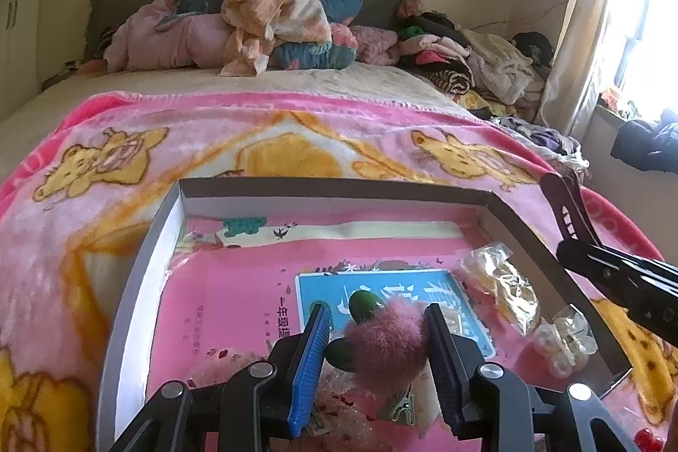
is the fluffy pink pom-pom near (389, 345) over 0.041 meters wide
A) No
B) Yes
A
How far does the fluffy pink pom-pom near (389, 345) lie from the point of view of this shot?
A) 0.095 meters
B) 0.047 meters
A
